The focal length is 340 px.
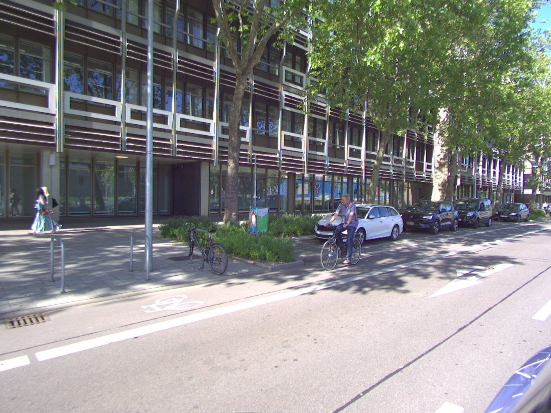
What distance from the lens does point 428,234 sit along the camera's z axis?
55.3 ft

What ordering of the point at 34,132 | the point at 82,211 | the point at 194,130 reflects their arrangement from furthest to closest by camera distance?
1. the point at 82,211
2. the point at 194,130
3. the point at 34,132

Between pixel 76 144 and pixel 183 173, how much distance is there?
7.25m

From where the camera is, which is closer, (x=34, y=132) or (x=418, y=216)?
(x=34, y=132)

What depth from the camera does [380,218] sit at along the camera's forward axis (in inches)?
532

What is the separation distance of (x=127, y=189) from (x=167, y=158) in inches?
292

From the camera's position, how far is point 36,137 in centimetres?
1314

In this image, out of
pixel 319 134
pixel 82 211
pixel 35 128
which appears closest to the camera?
pixel 35 128

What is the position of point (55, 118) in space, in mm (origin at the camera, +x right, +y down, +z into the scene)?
(-8595, -3302, 12754)

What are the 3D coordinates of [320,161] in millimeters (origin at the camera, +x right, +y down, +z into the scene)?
(3176, -3065, 24478)

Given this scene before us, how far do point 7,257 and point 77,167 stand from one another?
14214 millimetres

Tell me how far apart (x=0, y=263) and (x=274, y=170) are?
1818 centimetres

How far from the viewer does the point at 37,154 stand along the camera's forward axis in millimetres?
15760

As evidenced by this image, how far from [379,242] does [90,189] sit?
14.6 m

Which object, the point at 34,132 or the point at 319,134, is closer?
the point at 34,132

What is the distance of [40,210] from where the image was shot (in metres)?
11.3

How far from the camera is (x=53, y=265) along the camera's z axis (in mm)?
7164

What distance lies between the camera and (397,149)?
38626 mm

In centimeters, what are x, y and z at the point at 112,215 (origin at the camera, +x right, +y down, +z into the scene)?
(-898, 46, 1830)

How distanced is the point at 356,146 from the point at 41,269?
24529mm

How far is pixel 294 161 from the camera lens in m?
22.7

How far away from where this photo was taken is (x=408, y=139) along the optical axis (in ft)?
121

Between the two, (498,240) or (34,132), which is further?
(498,240)
